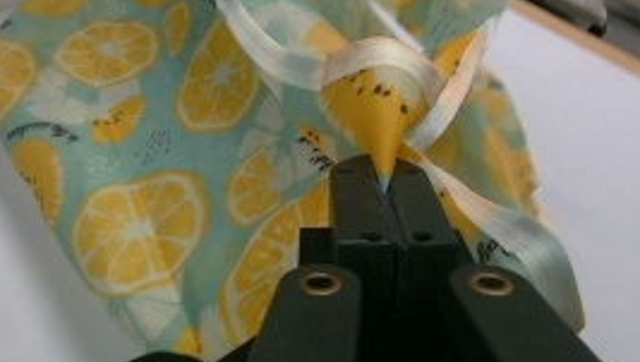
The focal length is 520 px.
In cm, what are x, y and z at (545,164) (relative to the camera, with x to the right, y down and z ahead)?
(14.6, -1.1, 33.5)

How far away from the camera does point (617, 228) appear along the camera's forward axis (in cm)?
30.7

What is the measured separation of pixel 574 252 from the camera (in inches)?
11.36

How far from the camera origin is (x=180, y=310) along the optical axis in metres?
0.190

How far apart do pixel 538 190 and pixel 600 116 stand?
0.375 feet

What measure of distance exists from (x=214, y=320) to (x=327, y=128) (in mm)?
76

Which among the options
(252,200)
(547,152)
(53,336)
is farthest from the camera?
(547,152)

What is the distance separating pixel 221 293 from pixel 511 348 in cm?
13.5

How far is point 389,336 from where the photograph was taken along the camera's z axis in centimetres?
8.2

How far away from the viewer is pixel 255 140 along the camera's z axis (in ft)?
0.621

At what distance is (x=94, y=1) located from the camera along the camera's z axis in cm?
24.8

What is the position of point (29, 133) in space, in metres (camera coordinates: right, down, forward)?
(-0.122, -0.020, 0.220)

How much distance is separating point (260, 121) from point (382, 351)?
0.122 metres

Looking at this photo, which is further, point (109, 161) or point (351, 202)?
point (109, 161)

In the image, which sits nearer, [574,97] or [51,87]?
[51,87]

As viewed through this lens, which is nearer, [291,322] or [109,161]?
[291,322]

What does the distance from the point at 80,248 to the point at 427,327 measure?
16.1cm

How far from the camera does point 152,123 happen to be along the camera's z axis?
8.60 inches

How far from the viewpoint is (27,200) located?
24.8 centimetres

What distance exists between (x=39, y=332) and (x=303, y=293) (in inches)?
7.16

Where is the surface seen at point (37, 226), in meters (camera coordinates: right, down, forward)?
(-0.129, 0.021, 0.239)

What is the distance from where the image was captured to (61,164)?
213 millimetres

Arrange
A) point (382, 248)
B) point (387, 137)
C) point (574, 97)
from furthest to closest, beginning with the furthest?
point (574, 97) → point (387, 137) → point (382, 248)
